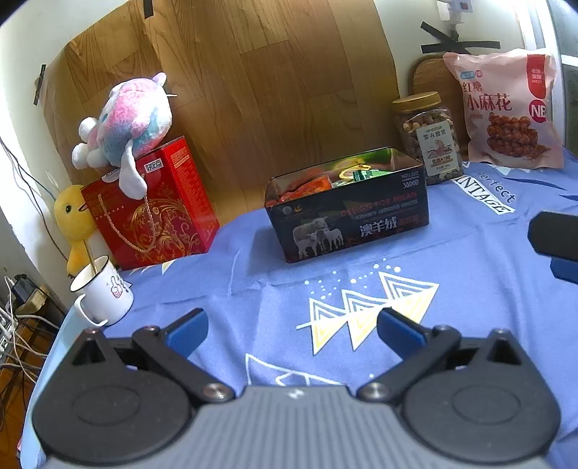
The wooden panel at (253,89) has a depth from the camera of 411 mm.
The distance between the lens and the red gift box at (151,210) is 401 mm.
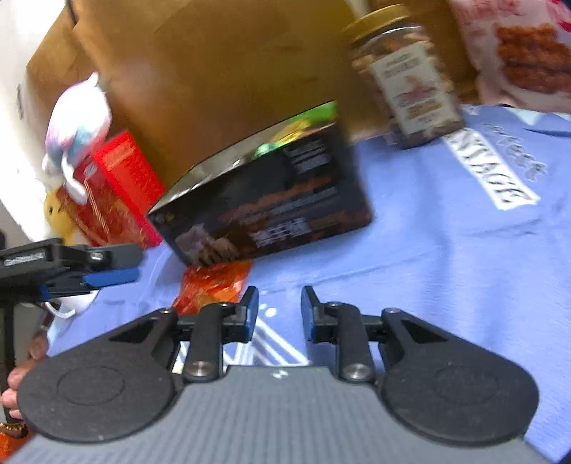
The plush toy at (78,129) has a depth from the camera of 305 mm.
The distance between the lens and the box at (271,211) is 209 mm.
